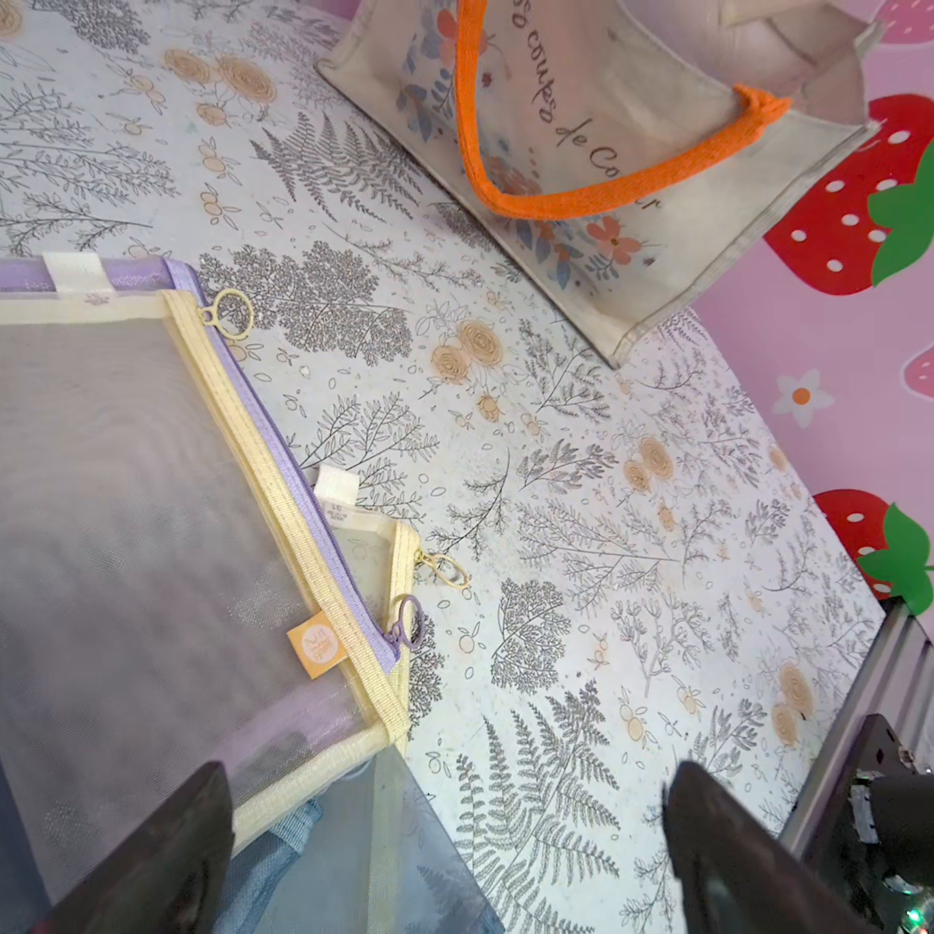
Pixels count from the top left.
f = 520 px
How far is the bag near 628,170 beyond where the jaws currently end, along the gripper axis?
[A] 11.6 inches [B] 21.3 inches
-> A
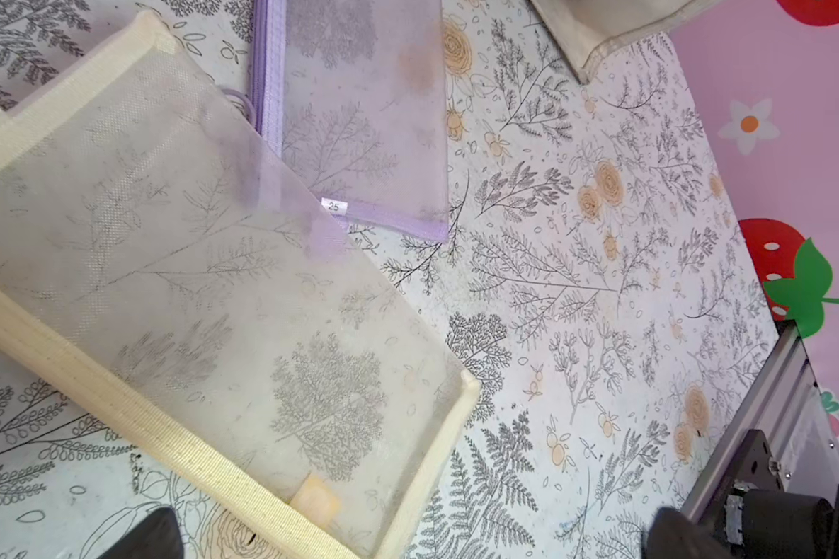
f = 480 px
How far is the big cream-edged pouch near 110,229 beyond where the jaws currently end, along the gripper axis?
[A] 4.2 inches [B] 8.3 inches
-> A
